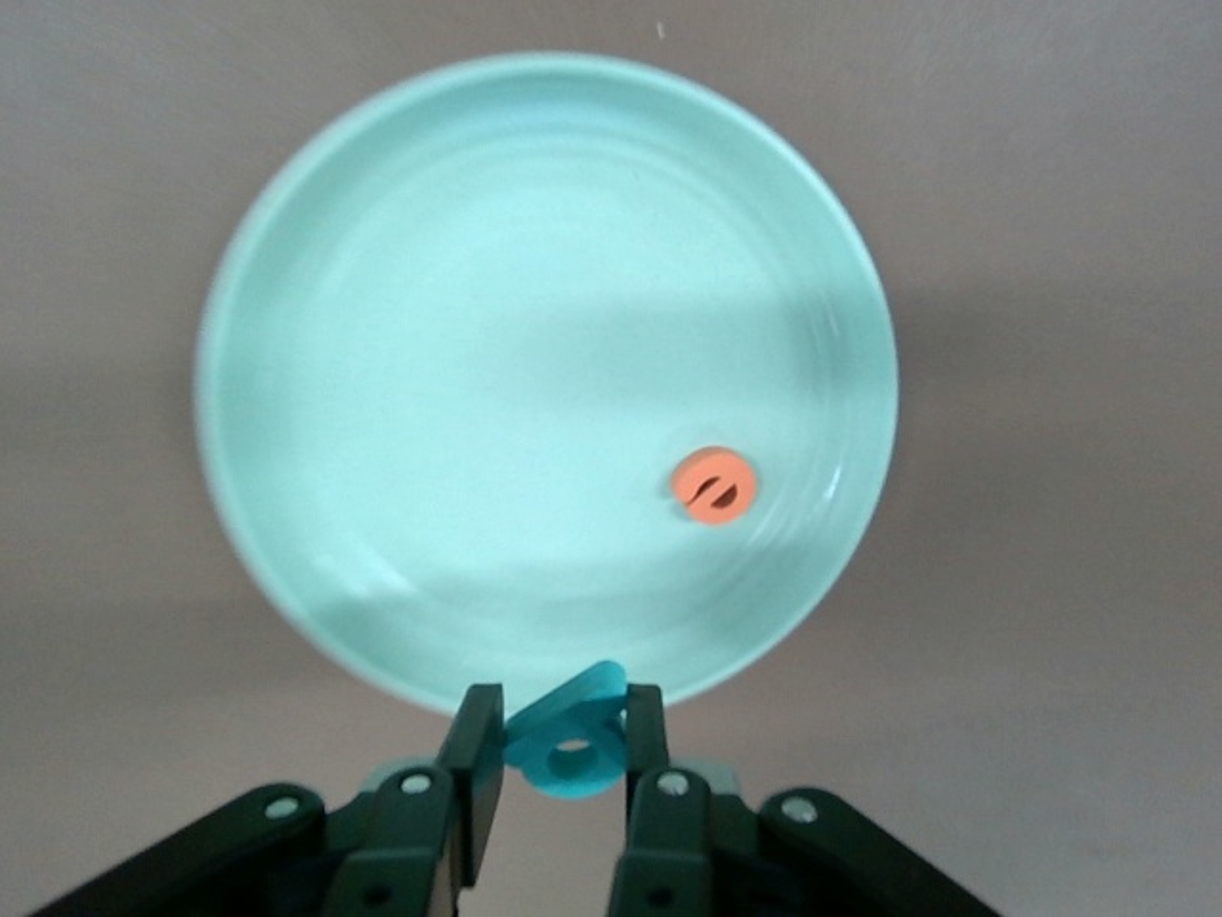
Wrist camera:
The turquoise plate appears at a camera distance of 0.23 metres.
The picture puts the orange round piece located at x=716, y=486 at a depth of 0.24 metres.
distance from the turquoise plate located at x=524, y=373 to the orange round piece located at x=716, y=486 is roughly 0.07 metres
